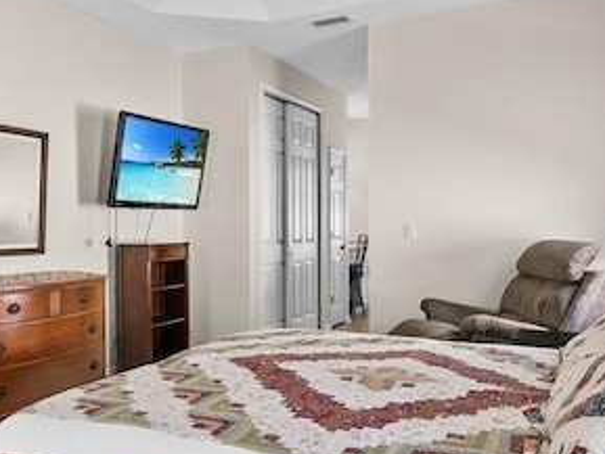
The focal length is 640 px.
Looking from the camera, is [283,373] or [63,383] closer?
[283,373]

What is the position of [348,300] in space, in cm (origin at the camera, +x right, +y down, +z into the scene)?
(52, 92, 818)

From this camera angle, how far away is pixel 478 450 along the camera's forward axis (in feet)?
5.00

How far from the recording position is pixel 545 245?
4.08 meters

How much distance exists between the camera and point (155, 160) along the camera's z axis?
4808mm

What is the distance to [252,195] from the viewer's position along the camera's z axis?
5.48 m

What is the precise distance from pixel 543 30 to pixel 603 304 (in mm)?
1939

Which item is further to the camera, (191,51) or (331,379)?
(191,51)

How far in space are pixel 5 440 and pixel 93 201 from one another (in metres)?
3.03

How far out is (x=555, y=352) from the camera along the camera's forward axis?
2.70 metres

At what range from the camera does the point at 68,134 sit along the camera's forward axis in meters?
4.28

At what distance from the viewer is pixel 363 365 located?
7.85 ft

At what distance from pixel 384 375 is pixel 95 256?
3.01 metres

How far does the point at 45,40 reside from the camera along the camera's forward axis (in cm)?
407

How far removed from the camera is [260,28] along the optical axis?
4924 millimetres

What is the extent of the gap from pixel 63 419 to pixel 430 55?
393cm

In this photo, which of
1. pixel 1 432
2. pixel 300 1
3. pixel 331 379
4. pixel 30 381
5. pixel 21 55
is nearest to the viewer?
pixel 1 432

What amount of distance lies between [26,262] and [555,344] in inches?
119

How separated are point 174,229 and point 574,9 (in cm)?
336

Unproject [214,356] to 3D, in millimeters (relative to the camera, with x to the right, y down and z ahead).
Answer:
(-359, 514, 2503)

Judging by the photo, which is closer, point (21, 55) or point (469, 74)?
point (21, 55)

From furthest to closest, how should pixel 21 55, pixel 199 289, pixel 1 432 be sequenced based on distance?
pixel 199 289 → pixel 21 55 → pixel 1 432

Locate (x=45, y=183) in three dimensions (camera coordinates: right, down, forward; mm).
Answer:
(-1711, -291, 4004)
